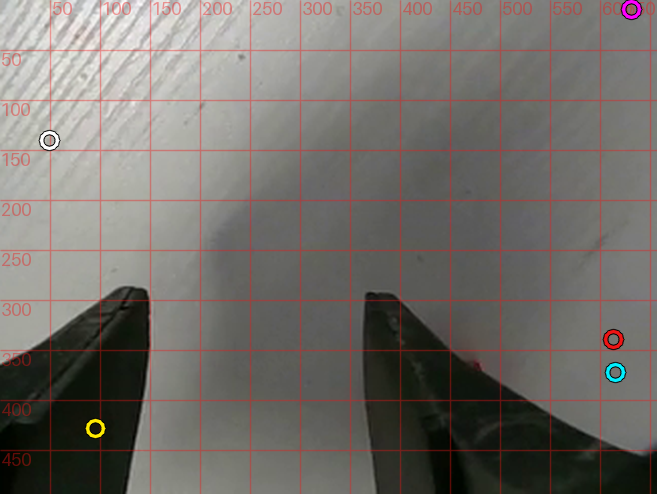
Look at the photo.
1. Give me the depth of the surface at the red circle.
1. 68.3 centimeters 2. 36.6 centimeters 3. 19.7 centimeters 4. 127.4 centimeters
3
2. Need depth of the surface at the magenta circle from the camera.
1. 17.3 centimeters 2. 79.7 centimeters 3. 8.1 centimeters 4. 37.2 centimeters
1
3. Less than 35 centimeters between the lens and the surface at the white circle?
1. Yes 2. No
1
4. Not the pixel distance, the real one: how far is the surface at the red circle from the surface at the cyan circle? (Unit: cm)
0.9 centimeters
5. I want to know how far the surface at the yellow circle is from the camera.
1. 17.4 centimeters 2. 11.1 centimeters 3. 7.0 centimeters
2
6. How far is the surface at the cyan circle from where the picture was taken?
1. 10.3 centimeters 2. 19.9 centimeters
2
